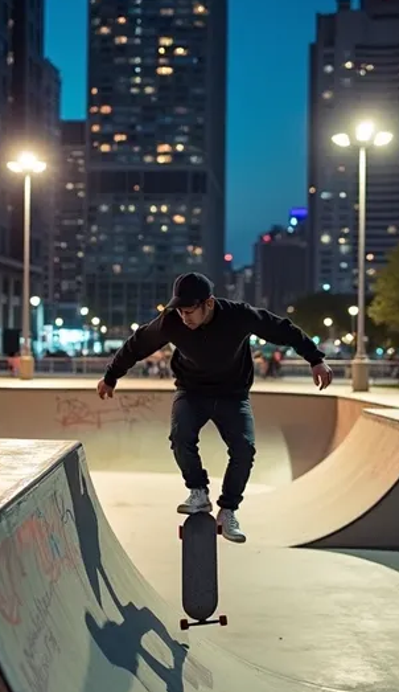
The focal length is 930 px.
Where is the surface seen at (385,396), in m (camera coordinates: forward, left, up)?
(21.90, -4.36, -1.18)

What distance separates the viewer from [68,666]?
3168 millimetres

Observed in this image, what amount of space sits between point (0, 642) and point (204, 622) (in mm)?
2640

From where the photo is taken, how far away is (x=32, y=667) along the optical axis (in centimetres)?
280

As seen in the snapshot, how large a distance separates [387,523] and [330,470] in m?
3.38

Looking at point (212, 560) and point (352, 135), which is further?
point (352, 135)

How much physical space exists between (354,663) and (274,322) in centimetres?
207

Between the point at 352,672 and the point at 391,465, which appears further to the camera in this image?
the point at 391,465

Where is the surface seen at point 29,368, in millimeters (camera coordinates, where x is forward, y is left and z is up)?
(28872, 5249, -703)

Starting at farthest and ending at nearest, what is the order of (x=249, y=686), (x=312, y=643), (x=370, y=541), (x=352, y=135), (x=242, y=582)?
1. (x=352, y=135)
2. (x=370, y=541)
3. (x=242, y=582)
4. (x=312, y=643)
5. (x=249, y=686)

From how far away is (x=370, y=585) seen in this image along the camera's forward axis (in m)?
7.48

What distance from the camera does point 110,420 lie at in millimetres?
18149

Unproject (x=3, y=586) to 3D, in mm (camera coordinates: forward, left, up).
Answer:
(2913, 620, -760)

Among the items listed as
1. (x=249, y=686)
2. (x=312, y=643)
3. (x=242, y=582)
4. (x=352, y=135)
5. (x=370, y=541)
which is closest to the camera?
(x=249, y=686)

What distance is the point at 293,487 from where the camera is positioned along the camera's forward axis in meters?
12.8

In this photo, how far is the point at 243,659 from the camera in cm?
532

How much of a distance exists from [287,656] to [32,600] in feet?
9.15

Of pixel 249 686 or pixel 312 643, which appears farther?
pixel 312 643

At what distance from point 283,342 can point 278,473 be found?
1171 cm

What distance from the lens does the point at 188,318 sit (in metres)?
5.29

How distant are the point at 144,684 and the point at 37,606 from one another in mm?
764

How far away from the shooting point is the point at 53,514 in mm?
4171

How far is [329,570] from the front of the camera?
26.3 feet
